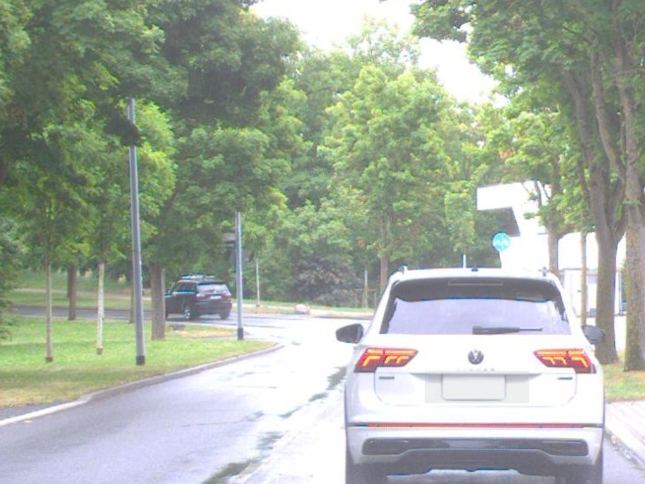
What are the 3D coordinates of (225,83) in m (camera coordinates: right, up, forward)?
(-1.65, 2.67, 51.54)

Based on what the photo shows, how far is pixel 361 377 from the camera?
19.8 m

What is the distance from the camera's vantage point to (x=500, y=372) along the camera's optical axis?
19.8m

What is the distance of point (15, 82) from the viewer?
38219 millimetres

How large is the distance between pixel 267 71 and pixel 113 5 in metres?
12.6

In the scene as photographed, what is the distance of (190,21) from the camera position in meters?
49.7

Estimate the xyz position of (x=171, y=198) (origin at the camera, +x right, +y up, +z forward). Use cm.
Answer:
(-343, 99, 6865)

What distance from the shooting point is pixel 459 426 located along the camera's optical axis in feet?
64.8

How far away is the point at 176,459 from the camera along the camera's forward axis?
26238 mm

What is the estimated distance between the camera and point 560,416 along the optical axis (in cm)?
1975

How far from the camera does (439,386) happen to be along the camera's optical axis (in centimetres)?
1988

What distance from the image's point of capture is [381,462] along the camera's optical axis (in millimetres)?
19992

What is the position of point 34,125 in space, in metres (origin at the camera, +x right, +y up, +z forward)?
(-4.36, 1.76, 45.92)

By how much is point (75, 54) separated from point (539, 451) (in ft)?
71.8
